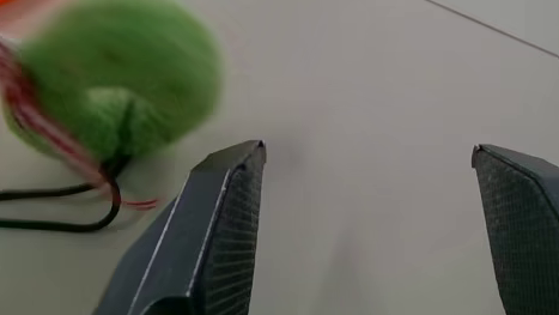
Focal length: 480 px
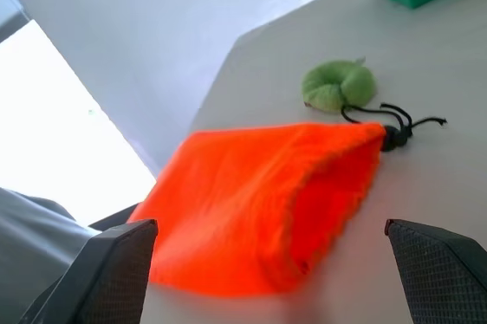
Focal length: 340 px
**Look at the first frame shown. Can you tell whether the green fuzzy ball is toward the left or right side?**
left

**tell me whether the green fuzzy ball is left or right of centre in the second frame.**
right

